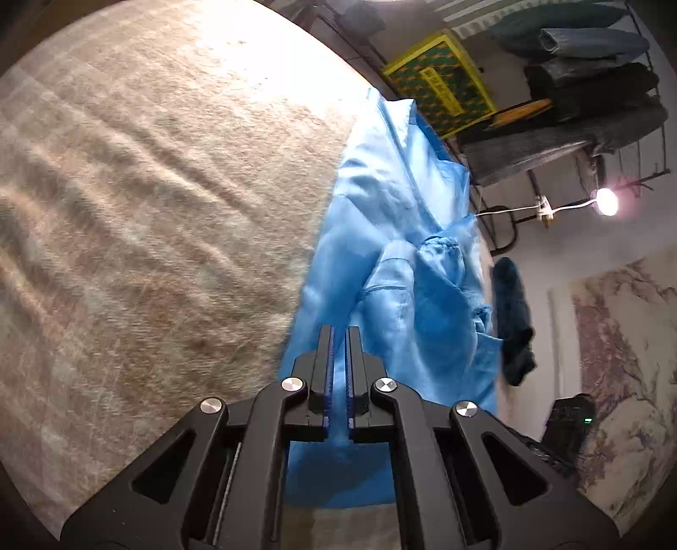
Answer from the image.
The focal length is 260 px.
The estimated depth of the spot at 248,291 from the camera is 144 mm.
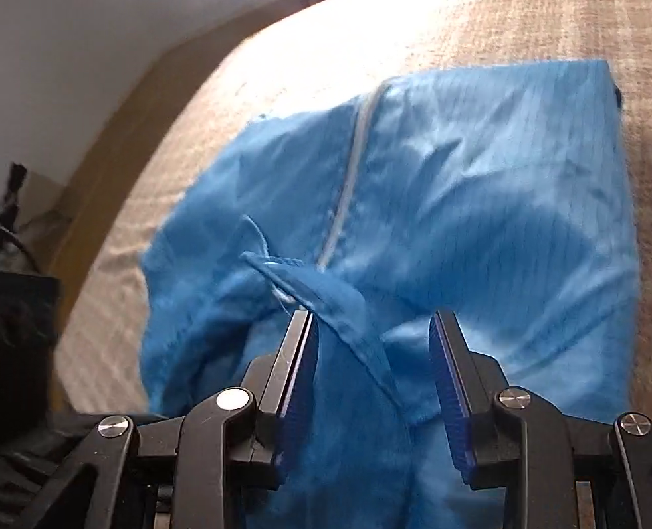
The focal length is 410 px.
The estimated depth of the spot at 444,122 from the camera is 183 mm.
